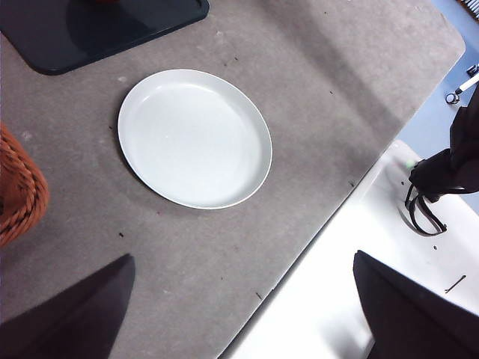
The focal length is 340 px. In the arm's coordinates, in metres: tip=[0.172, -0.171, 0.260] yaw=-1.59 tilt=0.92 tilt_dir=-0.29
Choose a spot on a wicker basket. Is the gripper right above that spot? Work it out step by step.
Wicker basket: at (24, 188)
Where the gripper would land: (160, 330)
Gap right in the picture ≈ -0.126 m
Gap up in the picture ≈ 0.091 m
Picture right, in the arm's axes = (cos(yaw), sin(yaw)) = (cos(-1.59), sin(-1.59)) = (-0.019, -1.000)
Picture up, in the arm's axes = (-sin(yaw), cos(yaw)) = (1.000, -0.019)
Move = gap right * picture right + gap up * picture up = -0.126 * (-0.019, -1.000) + 0.091 * (1.000, -0.019) = (0.093, 0.124) m
New position = tip + move = (0.172, -0.171) + (0.093, 0.124) = (0.265, -0.047) m
Distance to move = sqrt(0.093^2 + 0.124^2) = 0.155 m
Lined up (within 0.02 m)? 0.155 >= 0.02, so no
